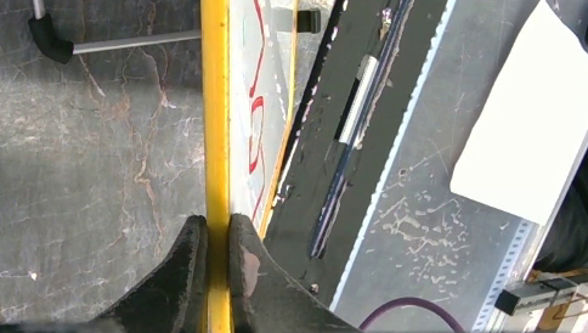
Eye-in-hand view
Of the spot at pixel (495, 267) and the tripod leg at (47, 38), the lower depth value goes to the tripod leg at (47, 38).
Of the spot at pixel (37, 66) and the spot at pixel (371, 1), the lower depth value goes to the spot at pixel (37, 66).
Of the spot at pixel (243, 39) and the spot at pixel (147, 300), the lower depth value goes to the spot at pixel (147, 300).
Of the spot at pixel (22, 237) and the spot at pixel (339, 101), the lower depth value goes to the spot at pixel (22, 237).
